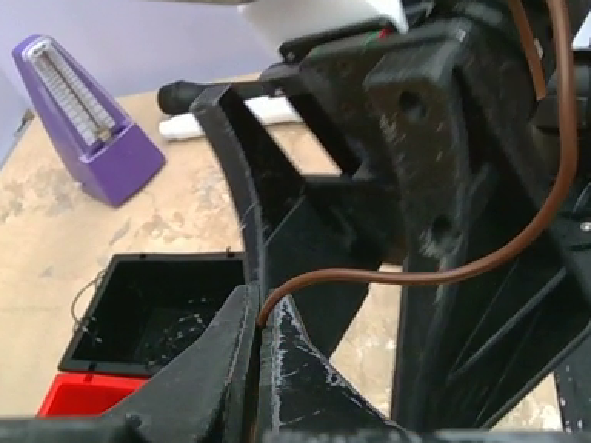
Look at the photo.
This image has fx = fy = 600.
**Which is nearer to the camera, would you say: point 50,93 or point 547,425?**
That would be point 547,425.

**Point 436,223 is how far from point 547,425? In centimeters, please.**
About 35 centimeters.

**Find the depth of point 374,240. In centimeters, please.**
The depth is 23 centimeters.

**What is the direct line distance between point 50,93 and point 116,74? In centimeters, please.**
Around 27 centimeters.

**Please tell me the depth of point 116,74 as seen from the camera. In centimeters, please.**
Roughly 92 centimeters.

**depth of point 296,122
In centimeters, please.**
74 centimeters.

